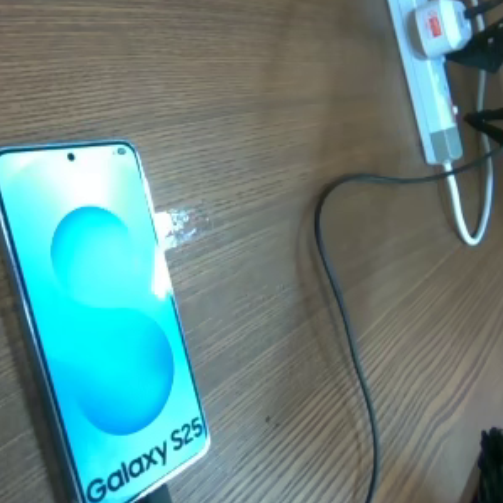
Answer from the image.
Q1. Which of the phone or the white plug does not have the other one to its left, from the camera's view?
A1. the phone

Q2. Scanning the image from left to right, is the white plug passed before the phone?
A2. no

